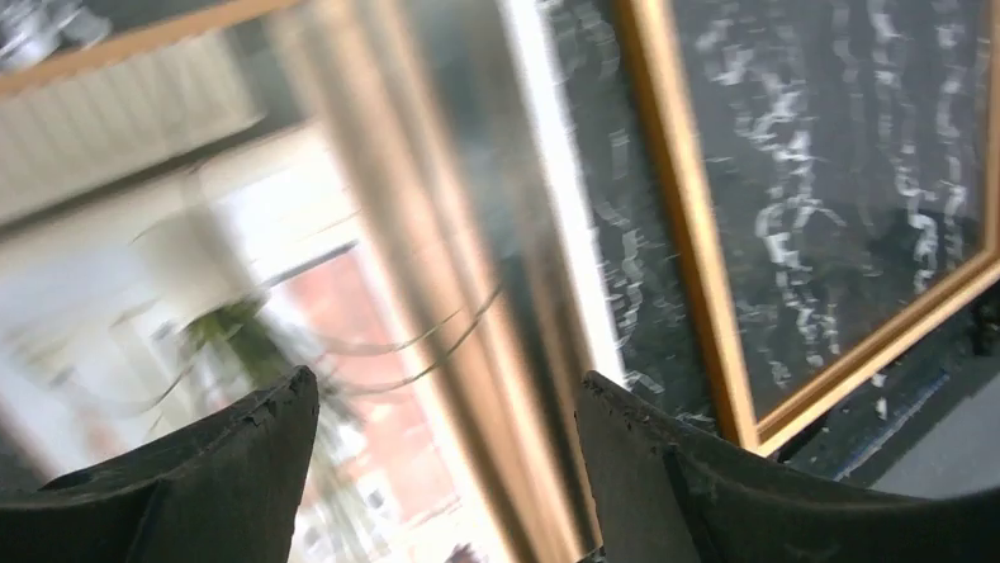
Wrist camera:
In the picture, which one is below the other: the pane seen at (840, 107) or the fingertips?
In the picture, the fingertips are below the pane seen at (840, 107).

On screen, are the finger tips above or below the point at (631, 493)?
The finger tips appear above the point at (631, 493) in the 2D image.

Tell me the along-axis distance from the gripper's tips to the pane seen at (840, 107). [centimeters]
26.9 cm.

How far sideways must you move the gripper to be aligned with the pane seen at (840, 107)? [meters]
For the pane seen at (840, 107): 0.274 m to the right.

